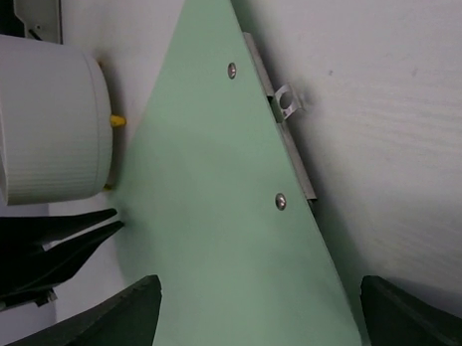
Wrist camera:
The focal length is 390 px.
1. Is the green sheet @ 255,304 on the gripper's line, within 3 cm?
no
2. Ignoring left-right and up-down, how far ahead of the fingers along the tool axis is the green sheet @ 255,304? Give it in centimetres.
2.5 cm
